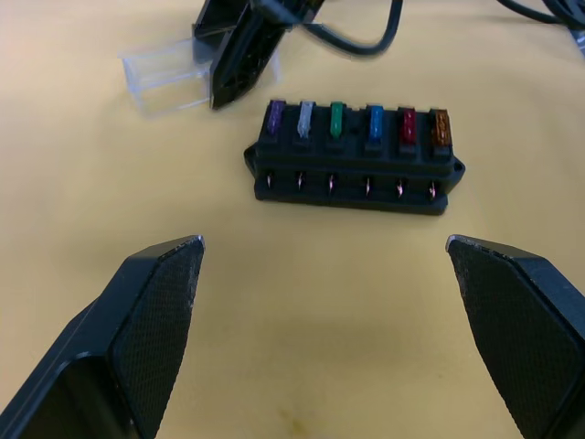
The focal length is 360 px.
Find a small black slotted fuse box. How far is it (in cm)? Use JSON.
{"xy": [375, 157], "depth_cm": 16.1}
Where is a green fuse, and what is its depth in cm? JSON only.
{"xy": [338, 105], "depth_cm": 16.9}
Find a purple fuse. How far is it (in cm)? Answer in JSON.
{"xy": [277, 105], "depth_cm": 17.2}
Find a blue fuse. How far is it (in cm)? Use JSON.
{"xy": [303, 127], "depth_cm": 16.4}
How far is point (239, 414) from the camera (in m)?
0.123
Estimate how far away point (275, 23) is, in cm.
18.8
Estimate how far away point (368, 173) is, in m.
0.164
